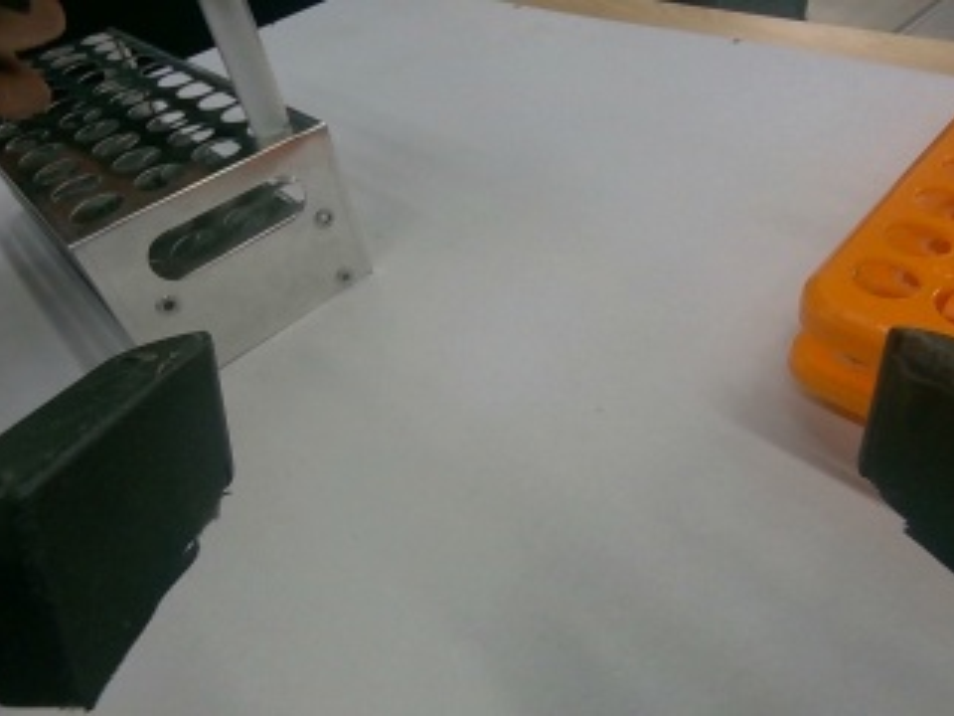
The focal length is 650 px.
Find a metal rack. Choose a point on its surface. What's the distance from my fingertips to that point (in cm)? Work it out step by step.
Where the fingertips would meet: pixel (548, 395), depth ≈ 11.2 cm
Metal rack: pixel (186, 186), depth ≈ 22.7 cm
Ahead = object depth − fingertip depth = 22.7 − 11.2 = 11.5 cm
Right of the fingertips ≈ -11.8 cm
Down from the fingertips ≈ -6.7 cm
Distance = √(ahead² + right² + down²) = √(11.5² + (-11.8)² + (-6.7)²) = 17.8 cm
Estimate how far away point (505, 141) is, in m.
0.374
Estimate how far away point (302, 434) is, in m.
0.237
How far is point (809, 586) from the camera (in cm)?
17.2
